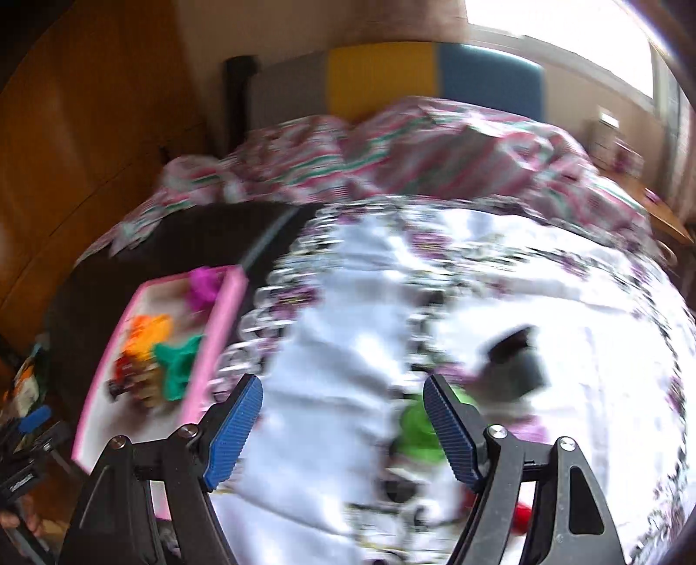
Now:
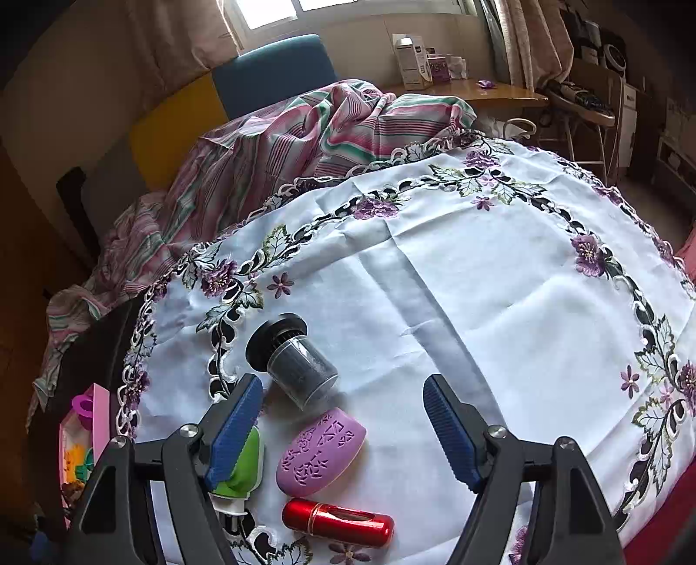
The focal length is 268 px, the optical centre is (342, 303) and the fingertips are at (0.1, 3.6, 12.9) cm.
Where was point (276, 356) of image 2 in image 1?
[519, 356]
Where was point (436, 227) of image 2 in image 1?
[608, 313]
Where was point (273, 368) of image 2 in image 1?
[510, 364]
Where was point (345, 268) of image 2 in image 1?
[550, 307]
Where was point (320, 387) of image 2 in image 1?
[525, 394]
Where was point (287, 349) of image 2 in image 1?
[534, 356]
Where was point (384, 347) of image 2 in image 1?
[564, 386]
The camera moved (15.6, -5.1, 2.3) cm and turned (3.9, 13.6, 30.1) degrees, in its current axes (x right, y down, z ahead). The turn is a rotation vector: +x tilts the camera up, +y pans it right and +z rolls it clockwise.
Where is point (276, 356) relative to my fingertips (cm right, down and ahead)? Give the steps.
Same point in image 1: (519, 356)
Lens distortion: too large to triangulate
Estimated depth ~ 18.7 cm
Right of the camera = (x - centre x) * depth / focal length = (276 - 342) * 18.7 / 268 = -4.6 cm
Down from the camera = (y - centre y) * depth / focal length = (356 - 303) * 18.7 / 268 = 3.7 cm
Offset = (right, down, depth) - fingertips = (-4.6, 3.7, 18.7) - (0.1, 3.6, 12.9) = (-4.7, 0.1, 5.8) cm
If I closed now, would that point be between the fingertips? no
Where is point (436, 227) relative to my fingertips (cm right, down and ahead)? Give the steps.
Same point in image 1: (608, 313)
Lens distortion: too large to triangulate
Estimated depth ~ 27.8 cm
Right of the camera ~ 10.6 cm
Down from the camera ~ -8.5 cm
Offset = (right, down, depth) - fingertips = (10.6, -8.5, 27.8) - (0.1, 3.6, 12.9) = (10.5, -12.1, 14.9) cm
If I closed now, would that point be between the fingertips? no
